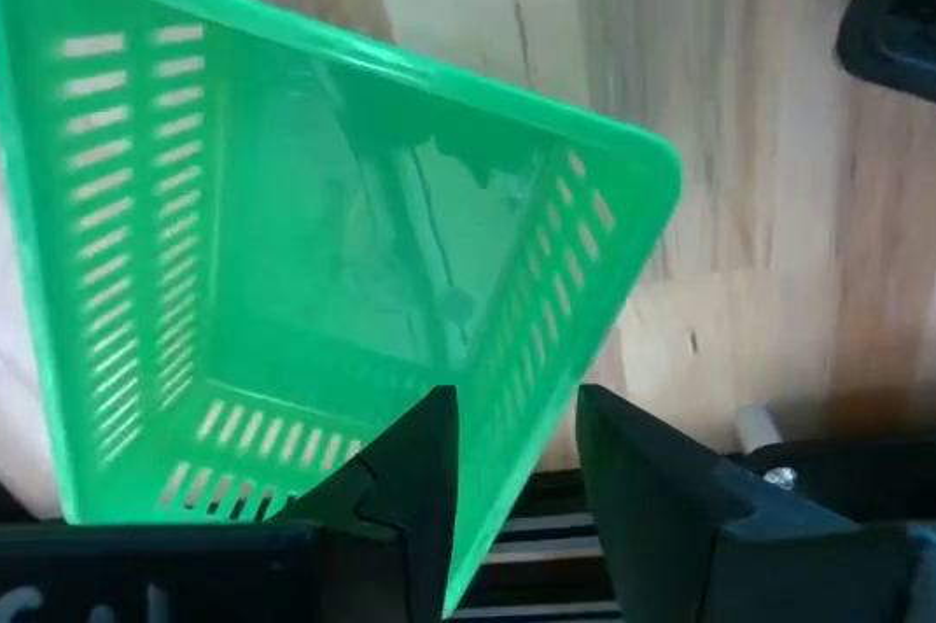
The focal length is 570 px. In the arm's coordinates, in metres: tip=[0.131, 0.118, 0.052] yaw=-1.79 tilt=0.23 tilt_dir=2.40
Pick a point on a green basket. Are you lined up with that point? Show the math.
Green basket: pixel (338, 291)
Spot straight below the gripper: (522, 311)
Gap right in the picture: about -0.056 m
Gap up in the picture: about -0.010 m (as if seen from straight overhead; perspective puts the point's pixel above the landing spot)
Picture right, in the arm's axes = (cos(yaw), sin(yaw)) = (cos(-1.79), sin(-1.79)) = (-0.217, -0.976)
Picture up, in the arm's axes = (-sin(yaw), cos(yaw)) = (0.976, -0.217)
Move = gap right * picture right + gap up * picture up = -0.056 * (-0.217, -0.976) + (-0.010) * (0.976, -0.217) = (0.002, 0.057) m
Target = tip + move = (0.131, 0.118) + (0.002, 0.057) = (0.133, 0.175) m
Length of the move = sqrt(0.002^2 + 0.057^2) = 0.057 m
Lined up (within 0.02 m)? 0.057 >= 0.02, so no
